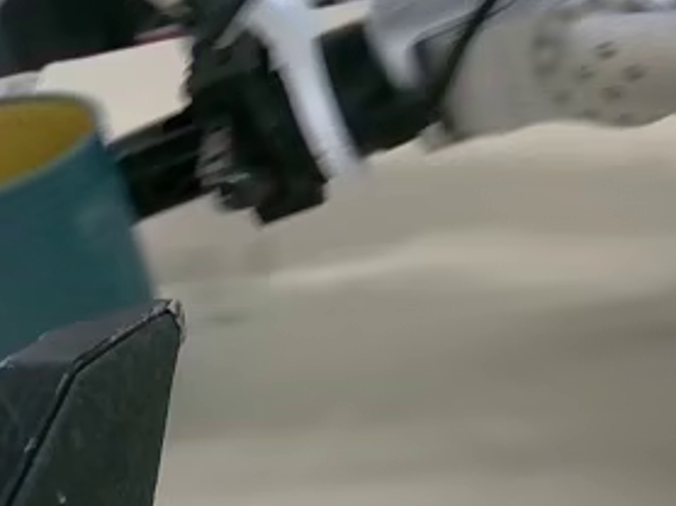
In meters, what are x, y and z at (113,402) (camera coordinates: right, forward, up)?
(-0.019, 0.084, -0.013)

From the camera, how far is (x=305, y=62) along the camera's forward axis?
0.339m

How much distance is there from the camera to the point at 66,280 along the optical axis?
325mm

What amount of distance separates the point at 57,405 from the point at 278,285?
1.074ft

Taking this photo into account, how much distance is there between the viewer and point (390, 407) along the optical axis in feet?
1.087

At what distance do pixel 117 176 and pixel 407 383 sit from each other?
12.5 cm

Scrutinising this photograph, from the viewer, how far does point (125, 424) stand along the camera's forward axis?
0.086 metres

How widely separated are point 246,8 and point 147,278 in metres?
0.106

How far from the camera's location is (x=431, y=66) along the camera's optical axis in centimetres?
33.6

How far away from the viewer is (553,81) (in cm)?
31.8

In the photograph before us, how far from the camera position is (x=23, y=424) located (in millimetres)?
73

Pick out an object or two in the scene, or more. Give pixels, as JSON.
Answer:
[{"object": "mug", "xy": [3, 263]}]

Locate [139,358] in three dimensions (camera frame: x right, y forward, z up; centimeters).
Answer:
(-1.8, 9.2, -1.0)

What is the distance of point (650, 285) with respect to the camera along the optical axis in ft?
1.159
